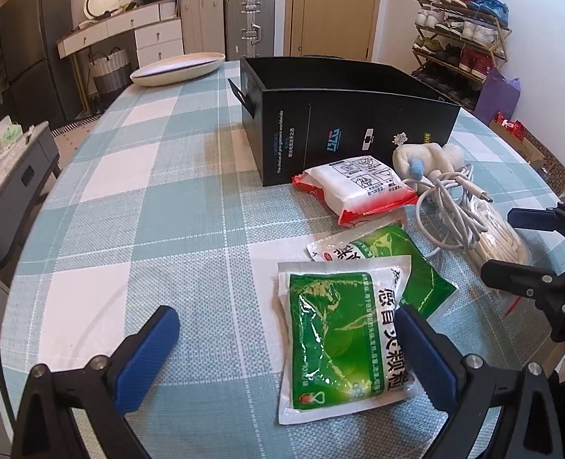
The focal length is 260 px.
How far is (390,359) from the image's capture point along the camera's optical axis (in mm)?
92

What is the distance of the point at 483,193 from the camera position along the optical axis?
127 mm

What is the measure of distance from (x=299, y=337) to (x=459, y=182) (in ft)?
0.48

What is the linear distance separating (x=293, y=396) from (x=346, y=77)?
289mm

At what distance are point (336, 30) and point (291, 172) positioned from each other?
100.02 inches

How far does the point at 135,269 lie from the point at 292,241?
0.10 m

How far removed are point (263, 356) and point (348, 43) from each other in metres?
2.74

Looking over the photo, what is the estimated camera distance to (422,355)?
7.5 centimetres

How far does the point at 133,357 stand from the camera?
6.7 cm

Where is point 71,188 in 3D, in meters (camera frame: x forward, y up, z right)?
(0.186, 0.041, -0.209)

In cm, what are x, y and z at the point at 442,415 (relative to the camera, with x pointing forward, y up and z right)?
(8.3, -9.3, 8.0)

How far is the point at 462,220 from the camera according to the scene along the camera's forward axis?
0.431 feet

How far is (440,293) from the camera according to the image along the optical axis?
0.378ft

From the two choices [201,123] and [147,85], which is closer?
[201,123]

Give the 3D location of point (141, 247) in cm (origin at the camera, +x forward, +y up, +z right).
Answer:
(14.7, -1.1, -9.1)

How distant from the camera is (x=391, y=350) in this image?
94 millimetres

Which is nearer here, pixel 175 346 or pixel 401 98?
pixel 175 346

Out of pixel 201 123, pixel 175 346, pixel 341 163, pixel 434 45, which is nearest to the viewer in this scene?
pixel 175 346

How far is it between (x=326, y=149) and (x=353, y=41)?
2635 mm

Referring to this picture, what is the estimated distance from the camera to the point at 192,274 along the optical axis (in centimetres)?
13.6

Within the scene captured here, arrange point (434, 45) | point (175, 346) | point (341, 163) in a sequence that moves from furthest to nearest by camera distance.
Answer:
point (434, 45) > point (341, 163) > point (175, 346)

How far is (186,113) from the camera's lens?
0.28 meters
